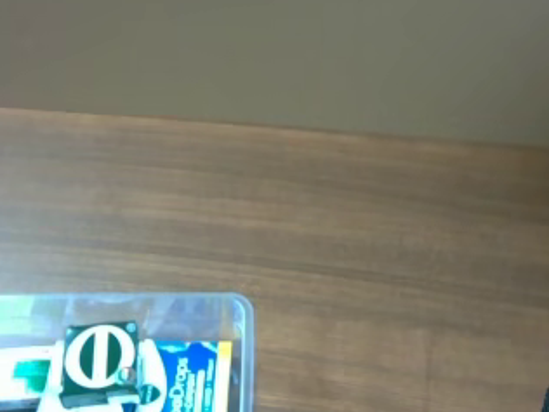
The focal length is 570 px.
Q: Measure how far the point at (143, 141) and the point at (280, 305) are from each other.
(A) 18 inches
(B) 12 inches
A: B
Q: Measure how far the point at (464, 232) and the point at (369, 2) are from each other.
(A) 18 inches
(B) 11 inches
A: B
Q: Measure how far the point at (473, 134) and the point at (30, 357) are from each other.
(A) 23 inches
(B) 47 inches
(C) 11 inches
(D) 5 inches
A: A
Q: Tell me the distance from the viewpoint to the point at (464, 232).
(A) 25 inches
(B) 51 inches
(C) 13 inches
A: A
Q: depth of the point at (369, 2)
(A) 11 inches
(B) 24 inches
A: B
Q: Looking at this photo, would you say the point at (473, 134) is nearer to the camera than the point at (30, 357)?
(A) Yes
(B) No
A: B
